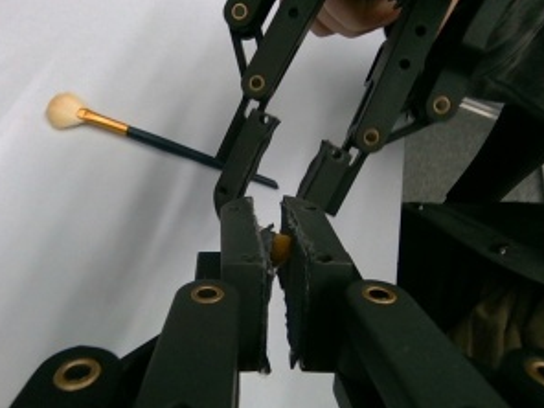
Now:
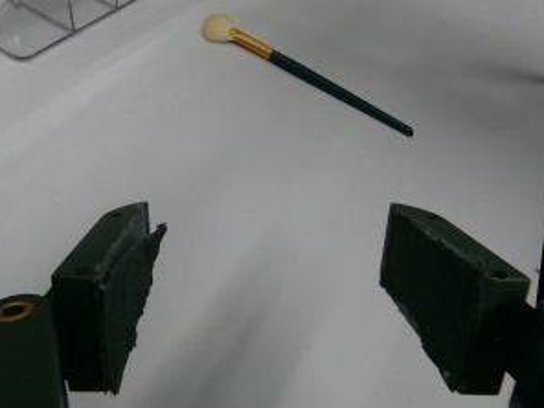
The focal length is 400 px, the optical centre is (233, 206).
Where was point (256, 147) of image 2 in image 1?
[133, 251]
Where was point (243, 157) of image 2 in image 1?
[122, 267]
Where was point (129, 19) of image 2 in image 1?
out of view
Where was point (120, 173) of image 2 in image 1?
[2, 331]
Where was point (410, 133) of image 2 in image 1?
[275, 186]
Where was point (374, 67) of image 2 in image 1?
[233, 110]
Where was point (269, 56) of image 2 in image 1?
[125, 132]
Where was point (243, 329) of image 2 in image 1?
out of view
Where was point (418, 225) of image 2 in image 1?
on the gripper
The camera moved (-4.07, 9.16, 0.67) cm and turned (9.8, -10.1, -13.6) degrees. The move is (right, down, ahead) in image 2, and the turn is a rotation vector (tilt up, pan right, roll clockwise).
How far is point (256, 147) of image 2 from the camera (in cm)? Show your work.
In image 1: (133, 251)
Lens distortion: small
Without the rotation = (133, 251) rotated by (-9.8, 10.1, 13.6) degrees = (187, 303)
Disparity in y = 303 - 147 = 156 px
Pixels from centre = 303 - 206 = 97 px
Depth = (focal length * move down - pixels from centre * move ahead) / disparity = (400 * 9.16 - 97 * 0.67) / 156 = (3664 - 64.99) / 156 = 3599.01 / 156 = 23.1 cm
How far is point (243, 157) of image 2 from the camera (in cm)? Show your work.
In image 1: (122, 267)
Lens distortion: small
Without the rotation = (122, 267) rotated by (-9.8, 10.1, 13.6) degrees = (173, 315)
Disparity in y = 315 - 157 = 158 px
Pixels from centre = 315 - 206 = 109 px
Depth = (focal length * move down - pixels from centre * move ahead) / disparity = (400 * 9.16 - 109 * 0.67) / 158 = (3664 - 73.03) / 158 = 3590.97 / 158 = 22.7 cm
